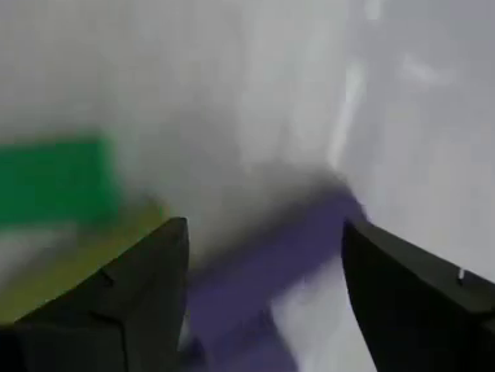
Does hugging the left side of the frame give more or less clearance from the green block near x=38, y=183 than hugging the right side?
Less.
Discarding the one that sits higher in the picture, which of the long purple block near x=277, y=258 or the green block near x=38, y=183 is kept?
The long purple block.
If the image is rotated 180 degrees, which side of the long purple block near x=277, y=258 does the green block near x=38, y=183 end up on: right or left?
Right.
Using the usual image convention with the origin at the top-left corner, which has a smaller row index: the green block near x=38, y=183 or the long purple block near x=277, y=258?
The green block.
